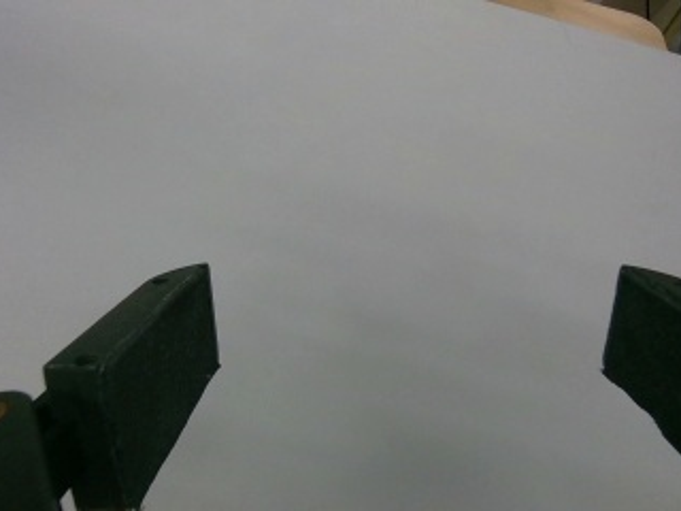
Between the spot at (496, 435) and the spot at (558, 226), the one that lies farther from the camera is the spot at (558, 226).
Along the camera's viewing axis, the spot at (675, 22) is 105.0 centimetres out.
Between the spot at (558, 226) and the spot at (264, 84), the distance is 15.0 centimetres.
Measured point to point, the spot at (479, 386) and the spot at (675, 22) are 132.5 centimetres apart.
